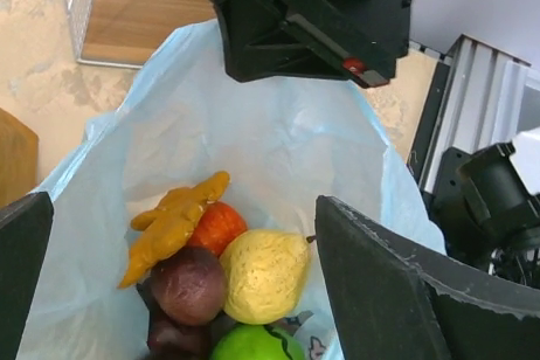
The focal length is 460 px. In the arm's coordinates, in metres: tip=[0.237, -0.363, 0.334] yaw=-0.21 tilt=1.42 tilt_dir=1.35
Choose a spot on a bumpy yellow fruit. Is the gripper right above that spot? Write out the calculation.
Bumpy yellow fruit: at (267, 261)
Spot straight below the gripper: (173, 332)
Gap right in the picture ≈ 0.069 m
Gap up in the picture ≈ 0.044 m
Picture right, in the arm's axes = (cos(yaw), sin(yaw)) = (cos(-0.21), sin(-0.21)) = (0.978, -0.208)
Picture up, in the arm's axes = (-sin(yaw), cos(yaw)) = (0.208, 0.978)
Move = gap right × picture right + gap up × picture up = 0.069 × (0.978, -0.208) + 0.044 × (0.208, 0.978) = (0.077, 0.029) m
Goal = tip + move = (0.237, -0.363) + (0.077, 0.029) = (0.314, -0.334) m
Distance to move = √(0.077² + 0.029²) = 0.082 m
Lined up (within 0.02 m)? 0.082 ≥ 0.02, so no
